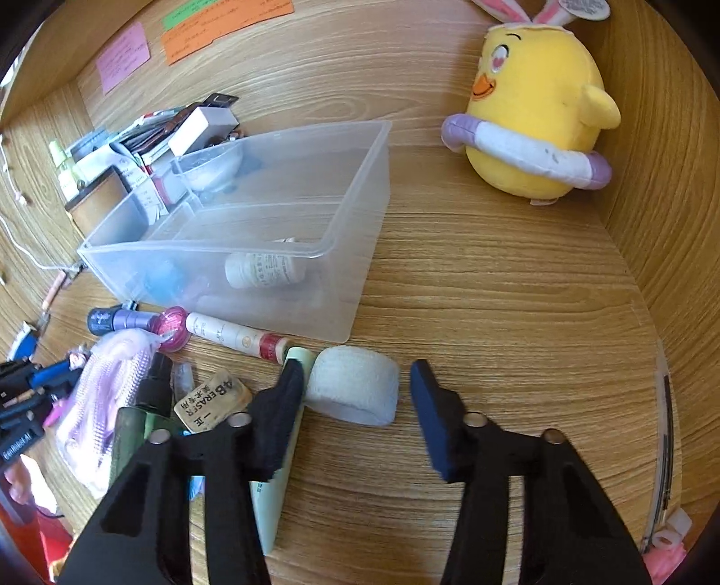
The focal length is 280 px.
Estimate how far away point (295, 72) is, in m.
0.254
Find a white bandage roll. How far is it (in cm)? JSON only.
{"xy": [353, 384], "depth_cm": 10.1}
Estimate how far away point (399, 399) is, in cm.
12.9
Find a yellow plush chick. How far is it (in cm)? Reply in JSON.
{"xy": [523, 94], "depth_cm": 13.0}
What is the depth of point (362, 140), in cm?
20.1
